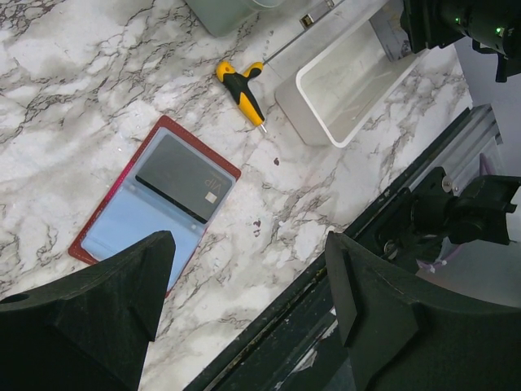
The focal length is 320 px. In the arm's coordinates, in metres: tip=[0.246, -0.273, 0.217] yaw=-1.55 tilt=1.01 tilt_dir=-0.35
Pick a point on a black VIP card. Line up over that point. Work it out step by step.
Black VIP card: pixel (176, 171)
Going straight down, the gripper lands at: (159, 224)
Offset right in the image ≈ 0.014 m
Offset up in the image ≈ 0.053 m
Image right, in the arm's axes = (cos(yaw), sin(yaw)) = (cos(-1.55), sin(-1.55)) = (0.021, -1.000)
Image up, in the arm's axes = (-sin(yaw), cos(yaw)) = (1.000, 0.021)
Move = offset right × image right + offset up × image up = 0.014 × (0.021, -1.000) + 0.053 × (1.000, 0.021) = (0.053, -0.013) m
Goal = tip + move = (0.246, -0.273) + (0.053, -0.013) = (0.299, -0.286) m
Distance to move = √(0.053² + (-0.013)²) = 0.055 m
Lined up already (within 0.02 m)? 0.055 ≥ 0.02, so no
